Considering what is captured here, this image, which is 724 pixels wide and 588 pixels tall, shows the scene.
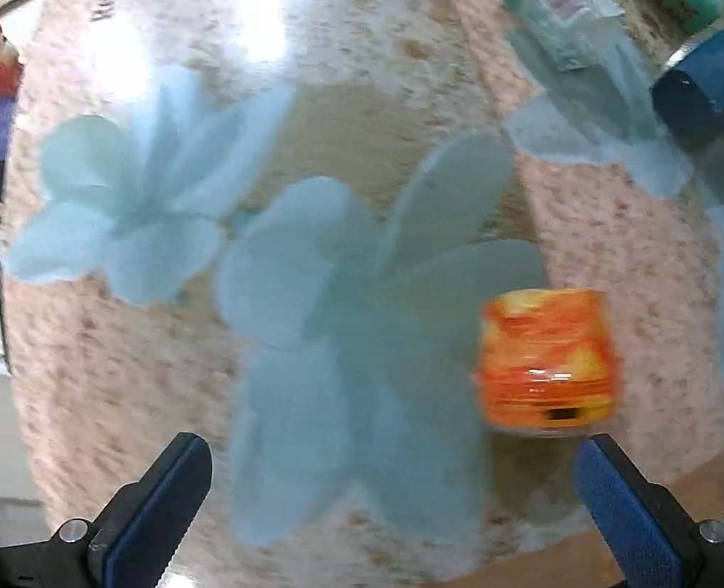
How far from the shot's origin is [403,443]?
0.685ft

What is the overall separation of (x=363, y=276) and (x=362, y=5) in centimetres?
18.6

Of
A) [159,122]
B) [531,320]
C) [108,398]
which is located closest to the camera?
[531,320]

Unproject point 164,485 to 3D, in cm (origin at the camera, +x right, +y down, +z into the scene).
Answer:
(-4.5, 4.2, 8.4)

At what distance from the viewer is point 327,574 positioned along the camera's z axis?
197 mm

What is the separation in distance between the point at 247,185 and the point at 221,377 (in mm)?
101

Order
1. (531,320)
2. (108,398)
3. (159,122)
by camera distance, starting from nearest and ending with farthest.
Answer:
(531,320) → (108,398) → (159,122)

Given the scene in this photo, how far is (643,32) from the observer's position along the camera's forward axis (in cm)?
25.8

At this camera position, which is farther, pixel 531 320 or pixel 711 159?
pixel 711 159

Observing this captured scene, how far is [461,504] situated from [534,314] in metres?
0.11

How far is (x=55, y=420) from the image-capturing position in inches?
7.93

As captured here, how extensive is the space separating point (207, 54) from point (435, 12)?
5.93 inches

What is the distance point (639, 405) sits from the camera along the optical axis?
21.5 cm

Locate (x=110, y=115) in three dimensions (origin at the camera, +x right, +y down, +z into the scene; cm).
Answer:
(-16.2, -11.5, 22.8)

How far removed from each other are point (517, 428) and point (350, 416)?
3.29 inches

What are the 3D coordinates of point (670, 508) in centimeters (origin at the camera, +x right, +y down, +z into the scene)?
(6.3, 4.4, 6.5)

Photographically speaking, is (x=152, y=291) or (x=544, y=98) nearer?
(x=152, y=291)

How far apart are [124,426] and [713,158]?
439mm

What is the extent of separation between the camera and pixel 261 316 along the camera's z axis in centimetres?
21.5

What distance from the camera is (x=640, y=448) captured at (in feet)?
0.69

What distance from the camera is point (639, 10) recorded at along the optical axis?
0.859ft

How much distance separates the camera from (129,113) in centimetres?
22.8

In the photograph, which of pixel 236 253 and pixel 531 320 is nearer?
pixel 531 320
